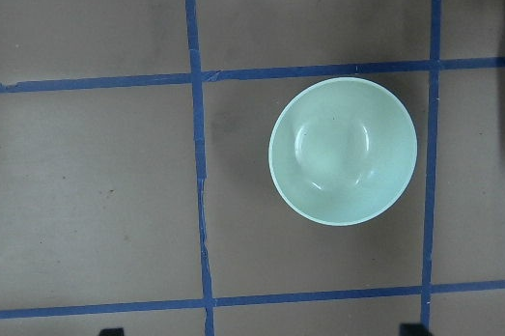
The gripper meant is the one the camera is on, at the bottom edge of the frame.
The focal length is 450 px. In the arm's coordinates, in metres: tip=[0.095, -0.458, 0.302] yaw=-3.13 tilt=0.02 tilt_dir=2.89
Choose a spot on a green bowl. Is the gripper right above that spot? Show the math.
Green bowl: at (343, 144)
Where the gripper would land: (231, 194)
Gap right in the image: about 0.115 m
Gap up in the image: about 0.051 m
Image right, in the arm's axes = (cos(yaw), sin(yaw)) = (cos(-3.13), sin(-3.13)) = (-1.000, -0.012)
Image up, in the arm's axes = (-sin(yaw), cos(yaw)) = (0.012, -1.000)
Move = gap right * image right + gap up * image up = 0.115 * (-1.000, -0.012) + 0.051 * (0.012, -1.000) = (-0.114, -0.052) m
Target = tip + move = (0.095, -0.458) + (-0.114, -0.052) = (-0.019, -0.510) m
Length of the move = sqrt((-0.114)^2 + (-0.052)^2) = 0.125 m
Lined up (within 0.02 m)? 0.125 >= 0.02, so no
